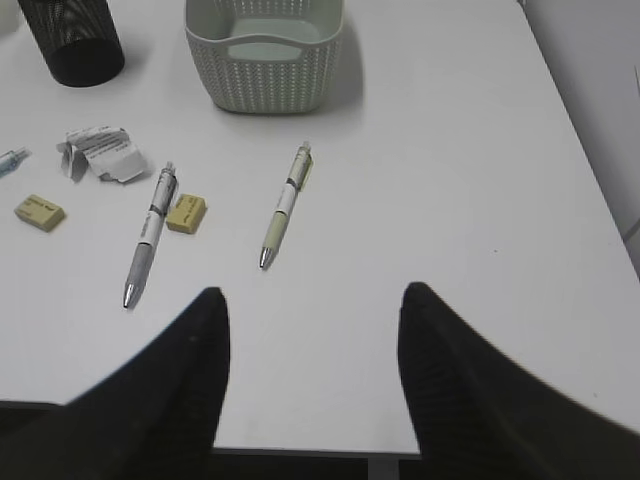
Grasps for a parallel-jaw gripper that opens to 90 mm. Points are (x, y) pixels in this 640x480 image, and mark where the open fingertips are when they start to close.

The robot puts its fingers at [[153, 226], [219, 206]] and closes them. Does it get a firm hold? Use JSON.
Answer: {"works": true}

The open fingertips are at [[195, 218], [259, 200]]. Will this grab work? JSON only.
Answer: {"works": false, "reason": "finger_hits_object"}

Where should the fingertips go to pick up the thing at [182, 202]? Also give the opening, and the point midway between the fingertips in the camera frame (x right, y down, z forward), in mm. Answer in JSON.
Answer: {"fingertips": [[163, 210], [211, 222]], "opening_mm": 44, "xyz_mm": [-114, -4, 415]}

